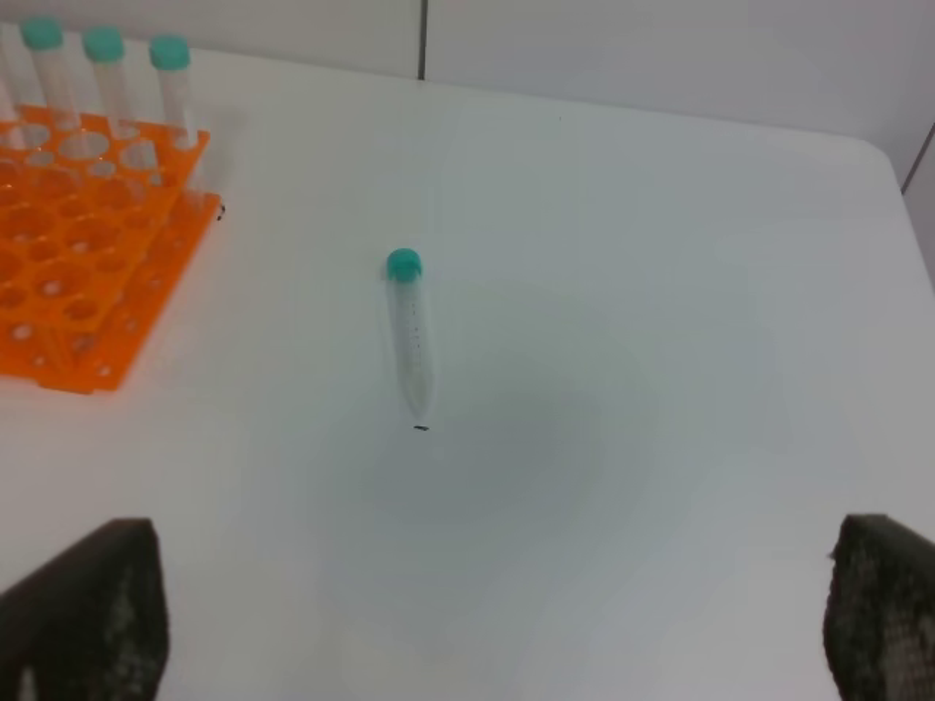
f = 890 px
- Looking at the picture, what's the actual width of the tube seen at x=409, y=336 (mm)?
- about 22 mm
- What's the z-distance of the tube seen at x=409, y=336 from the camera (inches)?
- about 20.4 in
